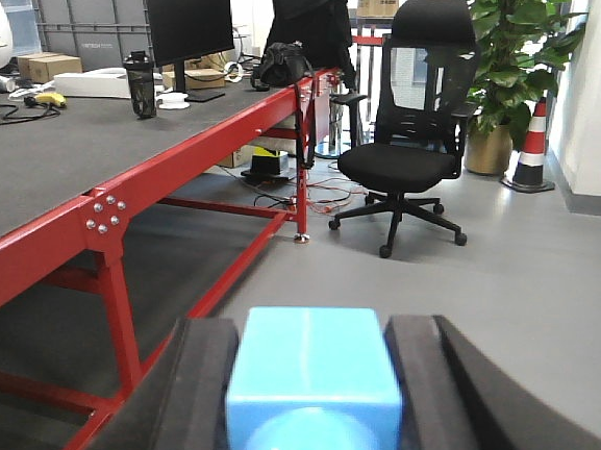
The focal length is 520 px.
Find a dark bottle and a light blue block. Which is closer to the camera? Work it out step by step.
Dark bottle: pixel (141, 85), depth ≈ 154.6 cm
Light blue block: pixel (315, 361), depth ≈ 9.1 cm
Comparison: 9.1 < 154.6
Closer to the camera: light blue block
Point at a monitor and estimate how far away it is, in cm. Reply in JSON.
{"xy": [190, 24], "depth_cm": 178.9}
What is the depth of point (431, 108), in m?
2.457
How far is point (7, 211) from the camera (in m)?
0.997
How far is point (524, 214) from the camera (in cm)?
267.8
